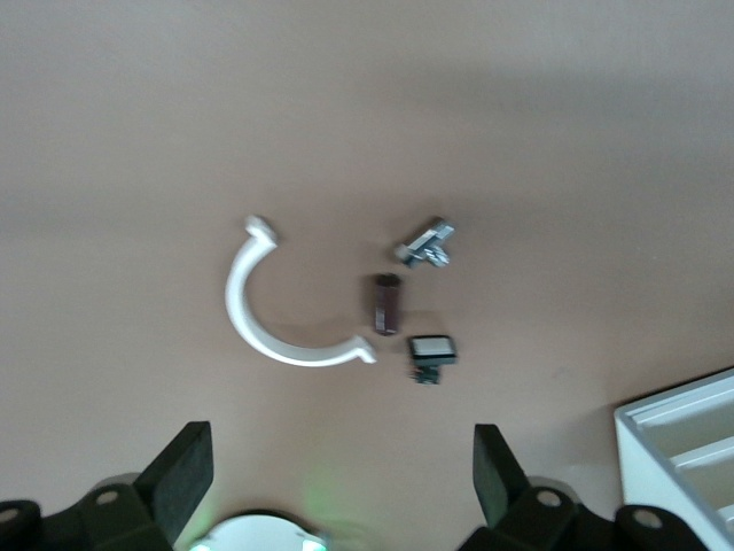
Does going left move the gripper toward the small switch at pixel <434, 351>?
No.

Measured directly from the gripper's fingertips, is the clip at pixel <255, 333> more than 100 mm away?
Yes.

